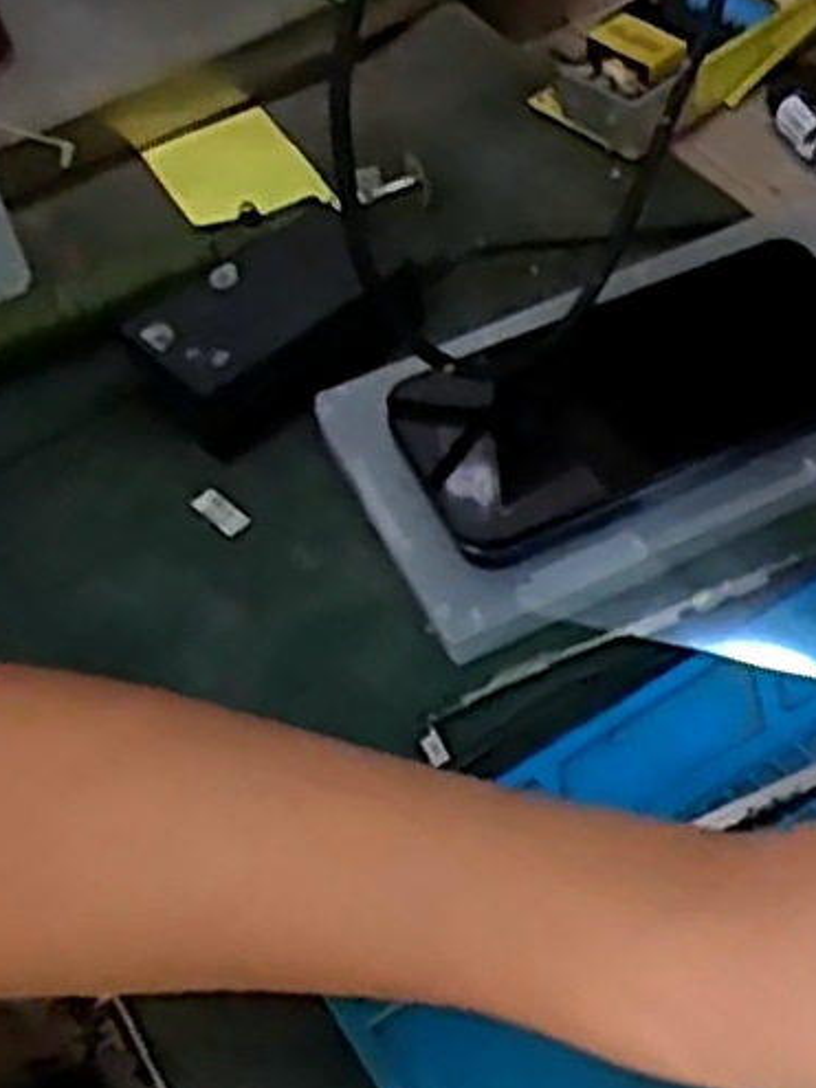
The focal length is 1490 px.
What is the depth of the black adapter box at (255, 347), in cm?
48.4
